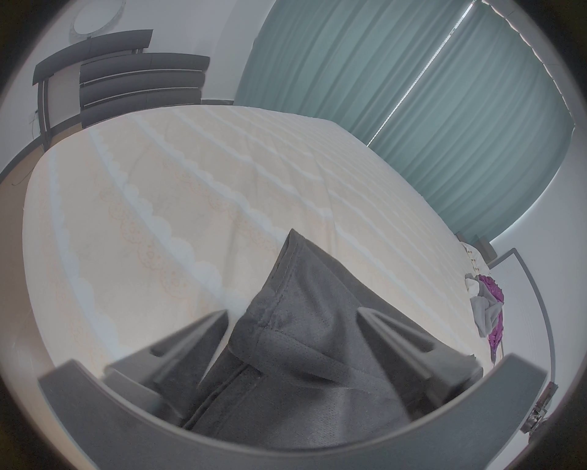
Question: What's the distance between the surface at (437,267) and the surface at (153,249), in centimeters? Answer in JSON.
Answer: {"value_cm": 54.3}

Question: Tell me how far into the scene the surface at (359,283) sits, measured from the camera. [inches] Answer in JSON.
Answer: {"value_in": 6.5}

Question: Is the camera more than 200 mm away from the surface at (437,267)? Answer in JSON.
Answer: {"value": true}

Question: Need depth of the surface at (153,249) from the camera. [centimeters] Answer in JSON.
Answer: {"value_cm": 9.5}

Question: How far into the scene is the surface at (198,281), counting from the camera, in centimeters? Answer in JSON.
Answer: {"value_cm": 10.0}

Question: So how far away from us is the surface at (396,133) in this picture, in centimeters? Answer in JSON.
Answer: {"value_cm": 110.0}

